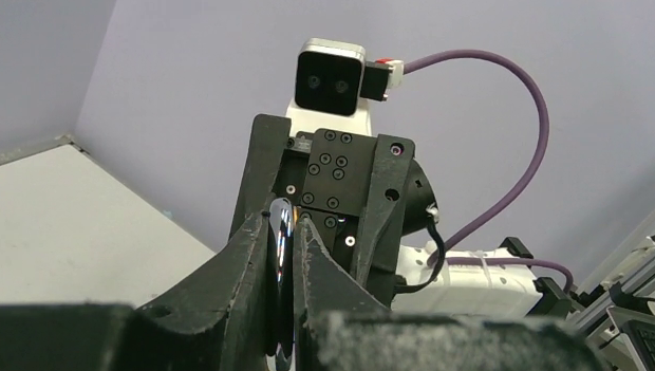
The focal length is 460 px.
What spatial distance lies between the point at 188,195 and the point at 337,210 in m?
0.774

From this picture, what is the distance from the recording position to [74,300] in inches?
26.72

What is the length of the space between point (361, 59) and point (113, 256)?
673 mm

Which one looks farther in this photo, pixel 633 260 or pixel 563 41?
pixel 633 260

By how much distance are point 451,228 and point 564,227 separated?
0.188 m

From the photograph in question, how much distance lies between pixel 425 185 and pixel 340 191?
0.109 meters

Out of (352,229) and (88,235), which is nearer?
(352,229)

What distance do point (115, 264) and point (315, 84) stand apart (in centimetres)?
63.9

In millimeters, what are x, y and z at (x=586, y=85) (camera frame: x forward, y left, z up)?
(733, -405, 158)

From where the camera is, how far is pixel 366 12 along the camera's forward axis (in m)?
0.765

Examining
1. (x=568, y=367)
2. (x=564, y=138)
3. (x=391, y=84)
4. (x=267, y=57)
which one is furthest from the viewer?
(x=267, y=57)

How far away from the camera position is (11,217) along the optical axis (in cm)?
73.0

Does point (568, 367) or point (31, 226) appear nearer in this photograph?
point (568, 367)

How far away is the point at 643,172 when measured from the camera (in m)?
0.761

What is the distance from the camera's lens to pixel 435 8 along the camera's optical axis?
0.742m

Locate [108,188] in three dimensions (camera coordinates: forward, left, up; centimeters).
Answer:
(90.9, 45.0, -0.7)

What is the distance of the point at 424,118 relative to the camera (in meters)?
0.803

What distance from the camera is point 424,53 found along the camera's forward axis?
768mm

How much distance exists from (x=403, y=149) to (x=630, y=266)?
728mm

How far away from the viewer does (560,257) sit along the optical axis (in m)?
0.836

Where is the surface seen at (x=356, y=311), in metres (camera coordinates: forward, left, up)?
(0.077, -0.005, -0.021)

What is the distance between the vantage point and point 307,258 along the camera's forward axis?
0.343 feet

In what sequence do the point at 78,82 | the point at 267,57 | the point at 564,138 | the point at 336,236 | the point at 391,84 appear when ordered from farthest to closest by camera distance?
1. the point at 78,82
2. the point at 267,57
3. the point at 564,138
4. the point at 391,84
5. the point at 336,236
